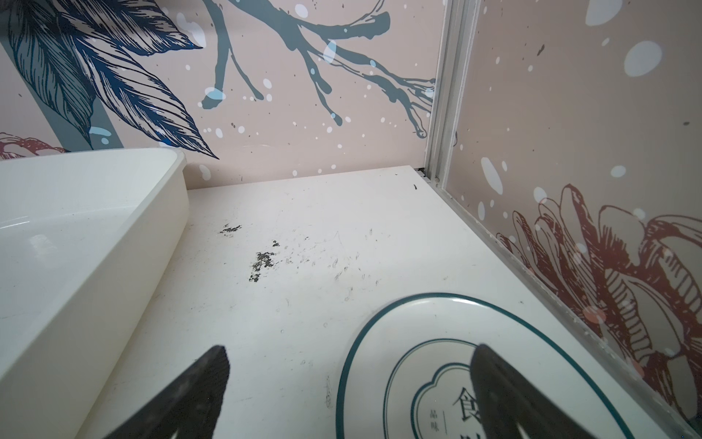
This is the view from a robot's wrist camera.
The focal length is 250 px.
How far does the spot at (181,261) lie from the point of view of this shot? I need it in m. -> ~0.296 metres
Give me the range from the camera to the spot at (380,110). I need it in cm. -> ~46.7 centimetres
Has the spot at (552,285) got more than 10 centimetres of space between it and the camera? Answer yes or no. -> yes
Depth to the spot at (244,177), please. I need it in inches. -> ~18.8 inches
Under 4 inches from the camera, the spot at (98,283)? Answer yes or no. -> no
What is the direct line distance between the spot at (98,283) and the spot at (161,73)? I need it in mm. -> ~351 millimetres
